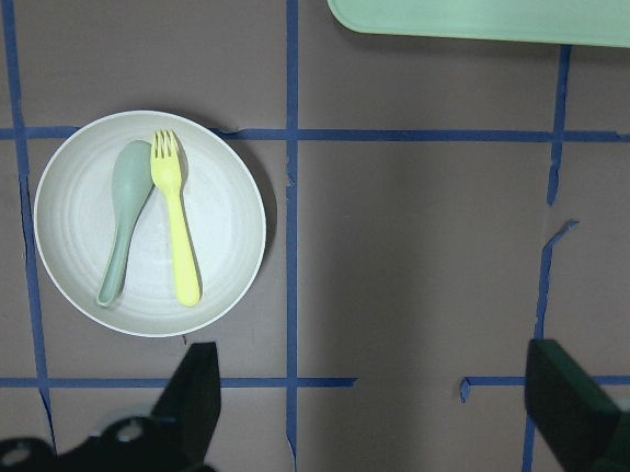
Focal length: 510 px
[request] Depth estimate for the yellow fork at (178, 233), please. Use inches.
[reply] Roughly 18.2in from the viewpoint.
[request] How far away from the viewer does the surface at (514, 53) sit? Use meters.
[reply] I'd estimate 0.439m.
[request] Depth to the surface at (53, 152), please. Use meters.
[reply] That's 0.463m.
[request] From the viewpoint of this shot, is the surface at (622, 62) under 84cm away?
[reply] yes
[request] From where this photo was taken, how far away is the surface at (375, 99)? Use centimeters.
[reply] Its depth is about 44.9cm.
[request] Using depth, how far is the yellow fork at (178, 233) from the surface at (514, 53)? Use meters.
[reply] Approximately 0.336m.
